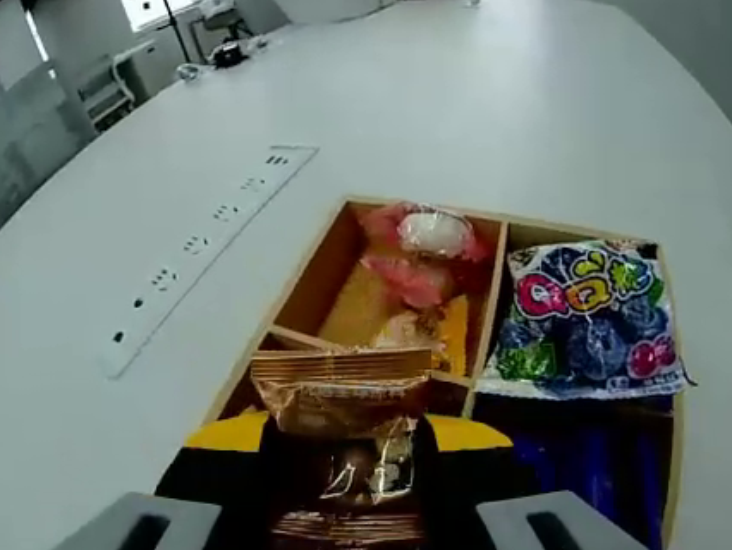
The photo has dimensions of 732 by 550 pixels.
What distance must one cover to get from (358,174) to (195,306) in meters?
0.180

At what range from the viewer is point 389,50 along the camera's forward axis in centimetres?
56.2

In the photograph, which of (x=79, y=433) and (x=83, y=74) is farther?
(x=83, y=74)

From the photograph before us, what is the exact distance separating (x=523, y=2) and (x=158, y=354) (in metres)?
1.351

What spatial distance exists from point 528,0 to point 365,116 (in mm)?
1085

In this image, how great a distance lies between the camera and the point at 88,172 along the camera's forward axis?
1.536 ft

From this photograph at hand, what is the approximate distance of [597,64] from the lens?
1.475 feet

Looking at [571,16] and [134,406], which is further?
[571,16]

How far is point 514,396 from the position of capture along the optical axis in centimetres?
12.0

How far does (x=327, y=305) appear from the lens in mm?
213

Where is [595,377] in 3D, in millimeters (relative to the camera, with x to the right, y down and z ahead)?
(86, 39, 111)

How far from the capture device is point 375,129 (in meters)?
0.365

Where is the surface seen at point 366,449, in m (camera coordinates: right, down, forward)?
(0.001, 0.055, 0.104)

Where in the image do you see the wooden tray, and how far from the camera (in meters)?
(287,299), 0.177 meters

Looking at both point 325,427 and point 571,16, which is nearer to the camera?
point 325,427

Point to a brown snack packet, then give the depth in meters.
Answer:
(344, 425), 0.108 meters

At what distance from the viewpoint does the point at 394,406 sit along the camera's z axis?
0.359 feet

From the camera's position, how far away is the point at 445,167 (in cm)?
30.4

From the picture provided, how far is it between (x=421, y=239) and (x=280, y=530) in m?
0.140
